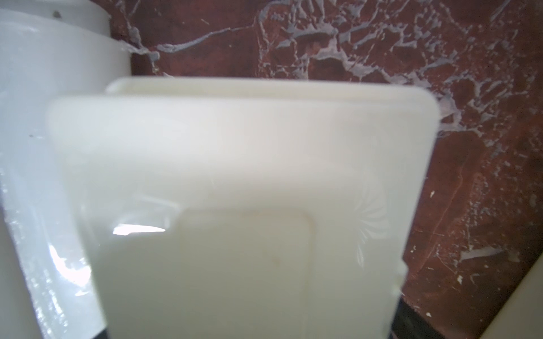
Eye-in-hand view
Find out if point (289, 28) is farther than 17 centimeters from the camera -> no
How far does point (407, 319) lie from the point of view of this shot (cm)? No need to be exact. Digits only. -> 6
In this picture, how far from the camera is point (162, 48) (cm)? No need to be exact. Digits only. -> 12
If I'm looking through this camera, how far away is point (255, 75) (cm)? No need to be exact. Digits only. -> 12
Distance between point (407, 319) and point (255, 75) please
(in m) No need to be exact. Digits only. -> 0.13
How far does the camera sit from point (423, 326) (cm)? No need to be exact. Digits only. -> 6
